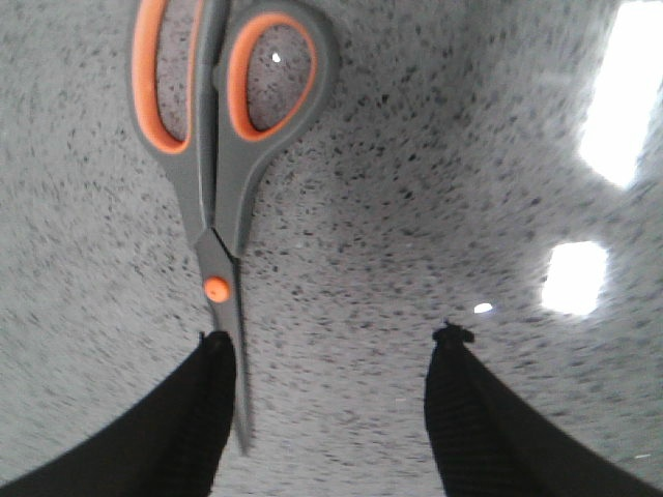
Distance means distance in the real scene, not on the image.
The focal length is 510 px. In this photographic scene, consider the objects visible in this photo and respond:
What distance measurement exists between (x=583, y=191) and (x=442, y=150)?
0.045 m

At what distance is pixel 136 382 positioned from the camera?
24.3 centimetres

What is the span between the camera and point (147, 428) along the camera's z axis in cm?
7.6

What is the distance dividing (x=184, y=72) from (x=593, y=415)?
0.190 m

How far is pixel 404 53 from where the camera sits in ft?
0.542

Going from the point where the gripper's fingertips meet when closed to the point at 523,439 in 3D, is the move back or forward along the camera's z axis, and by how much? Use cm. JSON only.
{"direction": "back", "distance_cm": 4.1}

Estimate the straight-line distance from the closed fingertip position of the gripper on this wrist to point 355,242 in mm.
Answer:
77

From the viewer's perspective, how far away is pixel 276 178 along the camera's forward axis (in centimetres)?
19.2

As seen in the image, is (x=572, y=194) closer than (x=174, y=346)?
Yes

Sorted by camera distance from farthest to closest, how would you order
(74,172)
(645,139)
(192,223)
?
(74,172) > (192,223) > (645,139)

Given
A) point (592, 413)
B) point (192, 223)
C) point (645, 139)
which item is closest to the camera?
point (645, 139)

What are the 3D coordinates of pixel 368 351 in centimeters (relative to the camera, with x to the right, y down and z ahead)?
(1.4, 4.8, 19.8)

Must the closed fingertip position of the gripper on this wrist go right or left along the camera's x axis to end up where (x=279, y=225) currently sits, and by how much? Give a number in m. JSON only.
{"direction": "left", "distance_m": 0.020}

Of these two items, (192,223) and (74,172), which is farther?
(74,172)

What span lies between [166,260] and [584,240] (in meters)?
0.161

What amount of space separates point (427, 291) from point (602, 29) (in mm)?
97

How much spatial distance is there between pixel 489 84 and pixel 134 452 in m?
0.139

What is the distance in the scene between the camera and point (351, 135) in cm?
17.8

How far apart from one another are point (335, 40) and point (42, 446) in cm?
26.4

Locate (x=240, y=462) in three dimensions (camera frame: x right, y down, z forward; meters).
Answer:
(-0.042, 0.107, 0.235)

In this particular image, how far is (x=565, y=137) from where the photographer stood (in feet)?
0.513

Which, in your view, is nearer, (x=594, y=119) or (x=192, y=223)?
(x=594, y=119)

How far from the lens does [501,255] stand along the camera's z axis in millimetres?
171

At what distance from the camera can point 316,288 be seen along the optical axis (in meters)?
0.198

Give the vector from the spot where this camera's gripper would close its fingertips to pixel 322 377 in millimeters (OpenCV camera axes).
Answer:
(-4, 28, 91)

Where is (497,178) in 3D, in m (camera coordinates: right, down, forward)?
(0.053, -0.016, 0.166)

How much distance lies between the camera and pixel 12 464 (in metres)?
0.294
